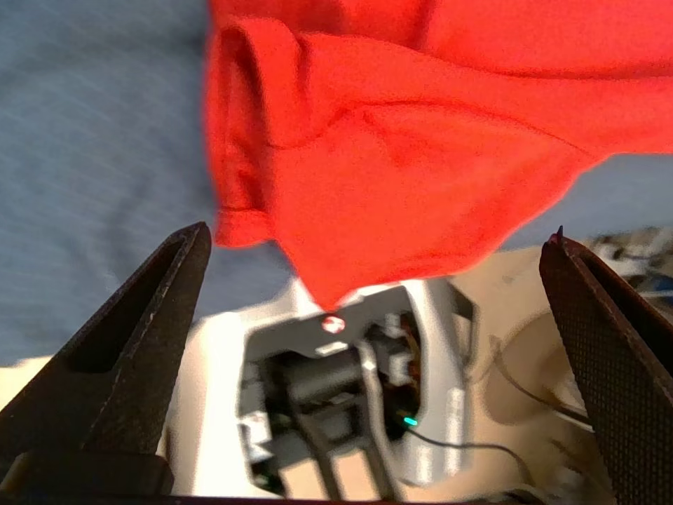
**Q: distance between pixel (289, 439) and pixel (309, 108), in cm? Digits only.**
72.8

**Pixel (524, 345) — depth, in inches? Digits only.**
50.3

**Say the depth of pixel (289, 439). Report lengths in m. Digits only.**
0.779

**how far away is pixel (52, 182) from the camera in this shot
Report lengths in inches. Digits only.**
6.5

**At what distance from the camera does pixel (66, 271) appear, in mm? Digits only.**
187

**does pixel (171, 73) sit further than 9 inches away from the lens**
No.

